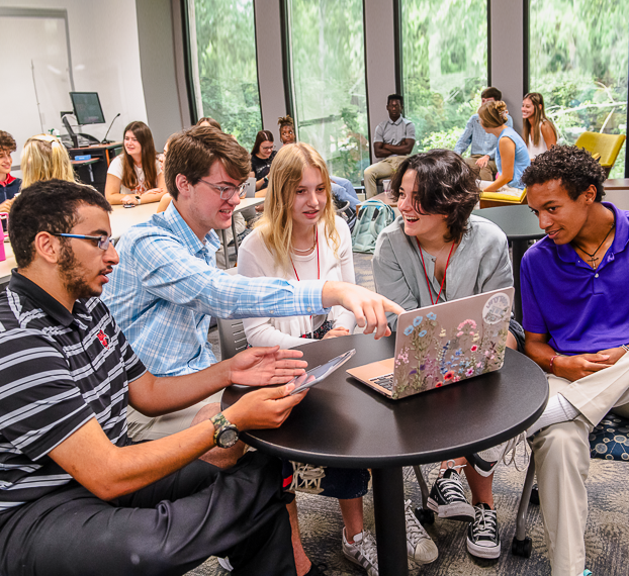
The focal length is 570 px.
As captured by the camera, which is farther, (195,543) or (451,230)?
(451,230)

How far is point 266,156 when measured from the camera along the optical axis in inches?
280

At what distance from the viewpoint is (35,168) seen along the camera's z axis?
3.55 meters

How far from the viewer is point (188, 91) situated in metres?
9.62

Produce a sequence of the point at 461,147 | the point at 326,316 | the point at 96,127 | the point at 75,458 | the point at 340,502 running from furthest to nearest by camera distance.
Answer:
1. the point at 96,127
2. the point at 461,147
3. the point at 326,316
4. the point at 340,502
5. the point at 75,458

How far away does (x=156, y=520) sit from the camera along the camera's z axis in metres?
1.19

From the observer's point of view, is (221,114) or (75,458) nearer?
(75,458)

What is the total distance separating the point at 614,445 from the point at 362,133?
7.56 m

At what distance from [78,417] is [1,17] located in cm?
861

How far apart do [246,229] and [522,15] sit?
449 centimetres

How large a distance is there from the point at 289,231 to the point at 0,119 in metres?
7.39

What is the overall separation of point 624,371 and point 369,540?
94 cm

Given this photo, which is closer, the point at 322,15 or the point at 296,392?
the point at 296,392

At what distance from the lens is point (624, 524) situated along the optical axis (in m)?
1.94

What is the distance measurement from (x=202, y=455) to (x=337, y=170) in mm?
7887

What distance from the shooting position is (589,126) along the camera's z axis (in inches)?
285

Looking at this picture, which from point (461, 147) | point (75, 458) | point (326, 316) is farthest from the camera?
point (461, 147)

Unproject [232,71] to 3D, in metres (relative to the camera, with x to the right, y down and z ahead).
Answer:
(-1.33, -3.50, 9.27)

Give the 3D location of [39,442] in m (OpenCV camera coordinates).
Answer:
(-0.54, 0.30, 1.12)

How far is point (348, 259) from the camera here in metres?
2.39

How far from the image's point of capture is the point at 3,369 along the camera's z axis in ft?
3.65

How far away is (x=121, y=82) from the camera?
8953 mm

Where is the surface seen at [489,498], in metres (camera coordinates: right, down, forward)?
(0.60, 0.72, 1.97)
